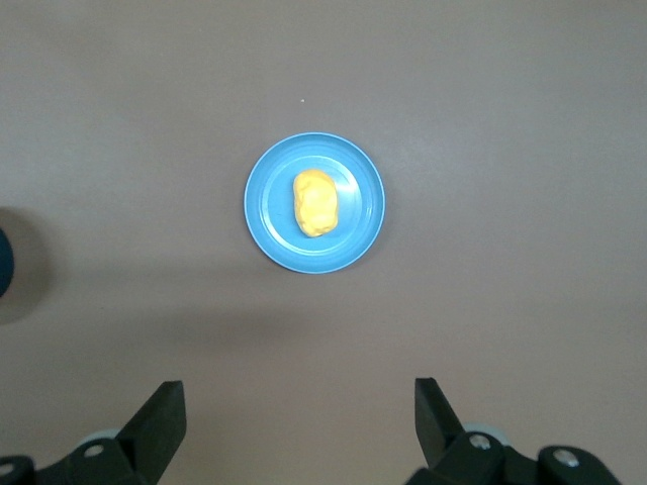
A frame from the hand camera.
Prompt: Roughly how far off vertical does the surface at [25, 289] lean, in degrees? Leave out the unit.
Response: 90

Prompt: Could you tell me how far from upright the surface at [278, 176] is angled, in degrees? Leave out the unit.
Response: 81

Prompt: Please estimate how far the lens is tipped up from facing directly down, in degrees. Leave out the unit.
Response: 5

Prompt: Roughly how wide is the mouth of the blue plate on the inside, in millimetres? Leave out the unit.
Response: 182

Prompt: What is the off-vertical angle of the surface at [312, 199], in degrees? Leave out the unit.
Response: 85

